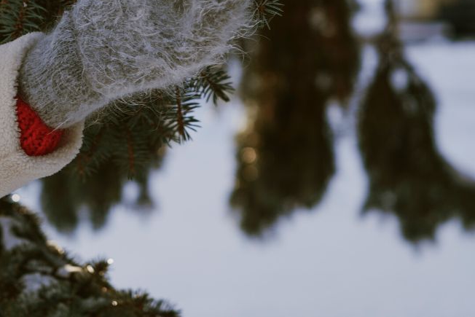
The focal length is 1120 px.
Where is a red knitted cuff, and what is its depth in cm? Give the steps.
Location: (35, 131)
Endpoints: (16, 98), (49, 153)
Size in the image = √((49 − 16)² + (153 − 98)²) = 64 px
Actual size ≈ 5.1 cm
Depth = focal length × actual size / size in the image = 1120 × 5.1 / 64 = 89.2 cm
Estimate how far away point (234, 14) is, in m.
0.827
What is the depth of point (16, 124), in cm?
89.6
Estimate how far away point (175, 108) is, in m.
1.078
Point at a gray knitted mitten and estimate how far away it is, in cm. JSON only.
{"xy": [144, 25], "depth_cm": 84.6}
